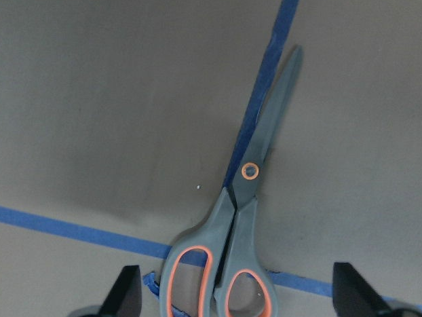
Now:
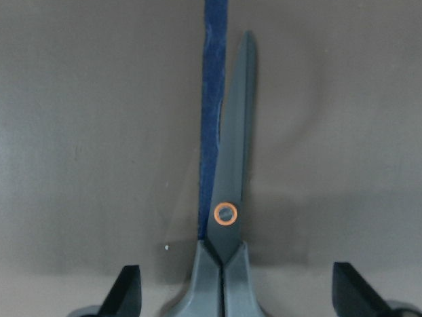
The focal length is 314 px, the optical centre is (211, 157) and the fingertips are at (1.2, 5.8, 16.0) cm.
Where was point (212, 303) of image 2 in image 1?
[222, 234]
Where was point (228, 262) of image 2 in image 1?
[241, 207]
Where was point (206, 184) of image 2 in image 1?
[240, 147]
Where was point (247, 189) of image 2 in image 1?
[269, 157]
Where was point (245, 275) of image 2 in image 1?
[251, 221]
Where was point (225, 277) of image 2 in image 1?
[236, 218]
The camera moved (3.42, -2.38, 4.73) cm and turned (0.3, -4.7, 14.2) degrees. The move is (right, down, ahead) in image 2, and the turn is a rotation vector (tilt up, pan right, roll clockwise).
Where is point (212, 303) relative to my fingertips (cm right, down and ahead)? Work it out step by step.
In image 1: (222, 234)
Lens distortion: small
With the camera's turn undone = (222, 234) rotated by (-0.3, 4.7, -14.2) degrees = (267, 228)
Parallax in y = 228 - 303 = -75 px
Pixels from centre = 228 - 157 = 71 px
Depth = (focal length * move down - pixels from centre * move ahead) / parallax = (314 * (-2.38) - 71 * 4.73) / (-75) = (-747.32 - 335.83) / (-75) = -1083.15 / (-75) = 14.4 cm
Right of the camera = (x - centre x) * depth / focal length = (212 - 211) * 14.4 / 314 = 0.0 cm
Down from the camera = (y - centre y) * depth / focal length = (303 - 157) * 14.4 / 314 = 6.7 cm
From the fingertips = (right, down, depth) - fingertips = (0.0, 6.7, 14.4) - (1.2, 5.8, 16.0) = (-1.2, 0.9, -1.6) cm
If I closed now, would that point be between the fingertips? yes
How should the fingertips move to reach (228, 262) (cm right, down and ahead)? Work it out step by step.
In image 1: (241, 207)
Lens distortion: small
With the camera's turn undone = (241, 207) rotated by (-0.3, 4.7, -14.2) degrees = (279, 197)
Parallax in y = 197 - 262 = -65 px
Pixels from centre = 197 - 157 = 40 px
Depth = (focal length * move down - pixels from centre * move ahead) / parallax = (314 * (-2.38) - 40 * 4.73) / (-65) = (-747.32 - 189.2) / (-65) = -936.52 / (-65) = 14.4 cm
Right of the camera = (x - centre x) * depth / focal length = (228 - 211) * 14.4 / 314 = 0.8 cm
Down from the camera = (y - centre y) * depth / focal length = (262 - 157) * 14.4 / 314 = 4.8 cm
From the fingertips = (right, down, depth) - fingertips = (0.8, 4.8, 14.4) - (1.2, 5.8, 16.0) = (-0.4, -1.0, -1.6) cm
If I closed now, would that point be between the fingertips? maybe
